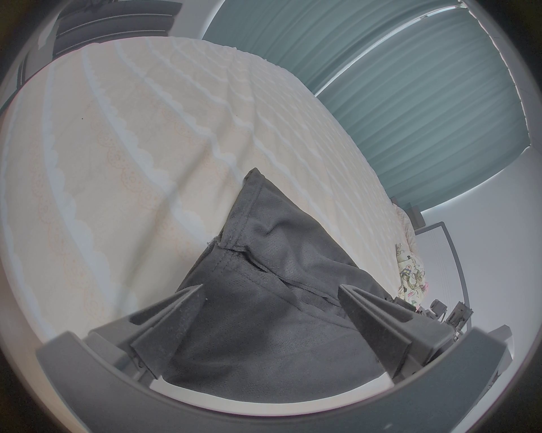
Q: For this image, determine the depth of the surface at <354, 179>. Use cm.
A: 48 centimetres
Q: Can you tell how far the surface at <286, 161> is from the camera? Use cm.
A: 23 centimetres
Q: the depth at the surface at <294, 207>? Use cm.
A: 17 centimetres
